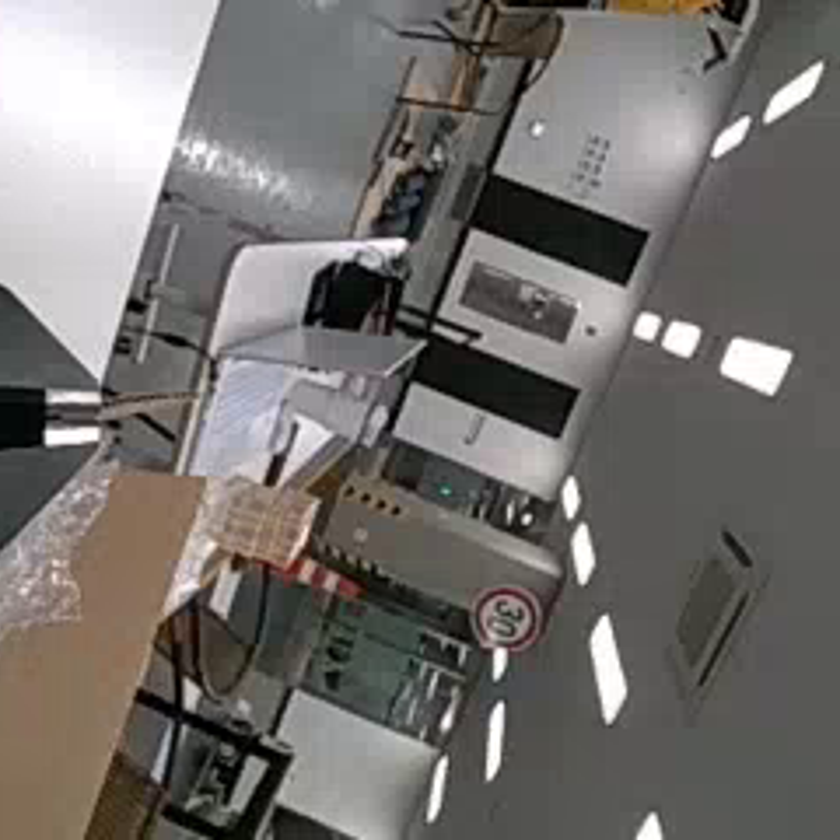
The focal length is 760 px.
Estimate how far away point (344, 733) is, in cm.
1151.5
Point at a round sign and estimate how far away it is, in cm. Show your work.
Position in the image: (509, 607)
Endpoints: (474, 619), (540, 619)
Size in the image = 540 - 474 = 66 px
Actual size ≈ 43.8 cm
Depth = focal length * actual size / size in the image = 760 * 43.8 / 66 = 504.4 cm
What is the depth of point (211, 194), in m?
2.656
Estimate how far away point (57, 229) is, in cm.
43.3
